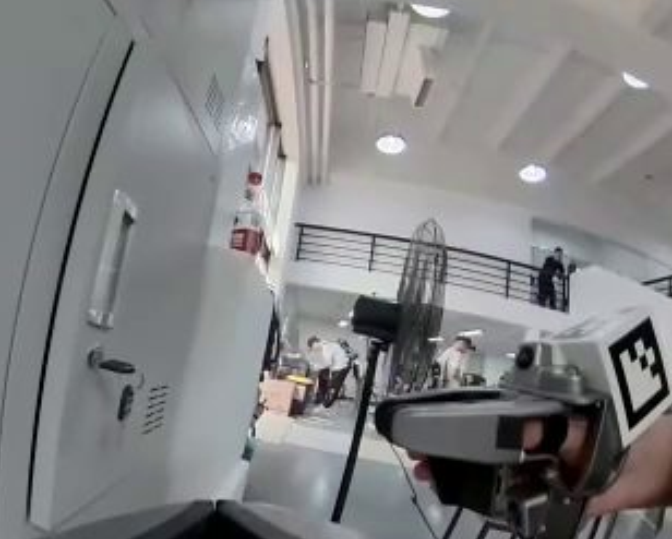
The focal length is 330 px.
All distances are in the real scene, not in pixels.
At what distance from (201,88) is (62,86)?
0.882 feet

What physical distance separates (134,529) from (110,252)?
0.801ft

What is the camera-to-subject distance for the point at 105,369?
23.6 cm

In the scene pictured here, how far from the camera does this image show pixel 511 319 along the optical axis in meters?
6.024

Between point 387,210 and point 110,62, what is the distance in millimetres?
6512

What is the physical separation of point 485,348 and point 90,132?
6634 millimetres

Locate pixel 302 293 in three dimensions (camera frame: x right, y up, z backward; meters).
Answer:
(-0.606, -0.433, -6.193)

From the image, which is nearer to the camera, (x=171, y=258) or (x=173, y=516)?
(x=173, y=516)

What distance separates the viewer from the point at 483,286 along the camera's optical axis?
6178 mm

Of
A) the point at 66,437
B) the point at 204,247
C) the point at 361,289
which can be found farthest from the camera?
the point at 361,289

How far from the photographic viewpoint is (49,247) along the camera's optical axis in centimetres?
16.4

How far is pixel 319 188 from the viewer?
6.723 metres

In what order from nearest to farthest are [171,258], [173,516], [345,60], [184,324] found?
[173,516] < [171,258] < [184,324] < [345,60]

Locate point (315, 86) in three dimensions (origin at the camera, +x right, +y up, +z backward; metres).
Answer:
(-0.161, 2.678, -4.830)

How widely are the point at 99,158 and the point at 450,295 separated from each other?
638.3 cm

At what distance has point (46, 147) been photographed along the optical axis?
0.514 ft

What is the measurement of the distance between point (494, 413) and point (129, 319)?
0.307 metres

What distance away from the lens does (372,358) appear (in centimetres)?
131.7

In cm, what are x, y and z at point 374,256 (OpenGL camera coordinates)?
(69.1, 24.0, -637.5)

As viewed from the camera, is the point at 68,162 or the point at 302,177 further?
the point at 302,177

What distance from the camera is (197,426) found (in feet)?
1.666

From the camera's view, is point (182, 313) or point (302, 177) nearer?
point (182, 313)

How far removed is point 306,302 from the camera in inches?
243.12
